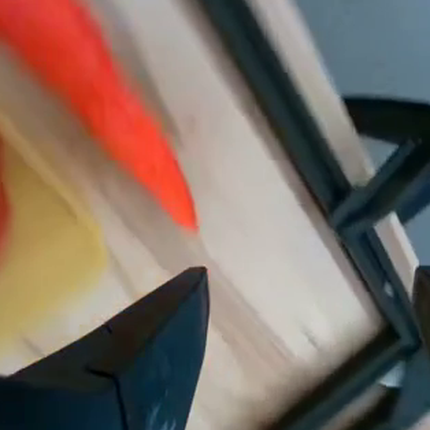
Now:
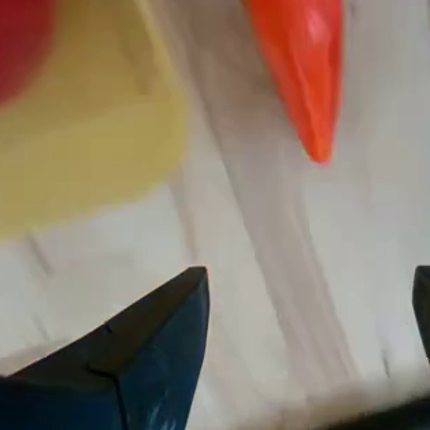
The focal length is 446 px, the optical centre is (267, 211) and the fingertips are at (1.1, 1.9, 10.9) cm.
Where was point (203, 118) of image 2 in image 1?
[122, 225]
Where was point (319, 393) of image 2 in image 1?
[272, 380]
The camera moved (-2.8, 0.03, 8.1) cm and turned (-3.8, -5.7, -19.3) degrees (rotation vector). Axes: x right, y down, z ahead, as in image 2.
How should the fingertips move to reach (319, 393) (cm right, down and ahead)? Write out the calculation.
Match in image 1: (272, 380)
Lens distortion: small
Without the rotation = (272, 380) rotated by (3.8, 5.7, 19.3) degrees = (265, 347)
Shift in x = 265 − 319 = -54 px
Pixels from centre = 265 − 267 = -2 px
Depth = (focal length × move right − pixels from centre × move ahead) ÷ shift = (446 × (-2.8) − (-2) × 8.1) ÷ (-54) = (-1248.8 − (-16.2)) ÷ (-54) = -1232.6 ÷ (-54) = 22.8 cm
Right of the camera = (x − centre x) × depth ÷ focal length = (319 − 267) × 22.8 ÷ 446 = 2.7 cm
Down from the camera = (y − centre y) × depth ÷ focal length = (393 − 211) × 22.8 ÷ 446 = 9.3 cm
From the fingertips = (right, down, depth) − fingertips = (2.7, 9.3, 22.8) − (1.1, 1.9, 10.9) = (1.6, 7.4, 11.9) cm
Between the fingers? no
